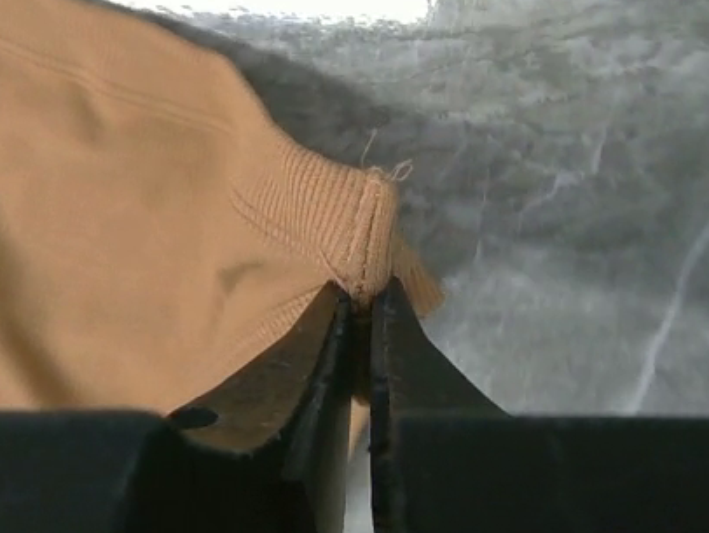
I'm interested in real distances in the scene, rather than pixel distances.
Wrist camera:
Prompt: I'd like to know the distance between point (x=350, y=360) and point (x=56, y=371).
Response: 16.3 cm

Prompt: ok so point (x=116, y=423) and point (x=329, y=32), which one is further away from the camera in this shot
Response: point (x=329, y=32)

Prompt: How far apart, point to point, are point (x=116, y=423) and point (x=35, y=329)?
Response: 21.1 cm

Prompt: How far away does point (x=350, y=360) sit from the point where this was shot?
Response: 9.7 cm

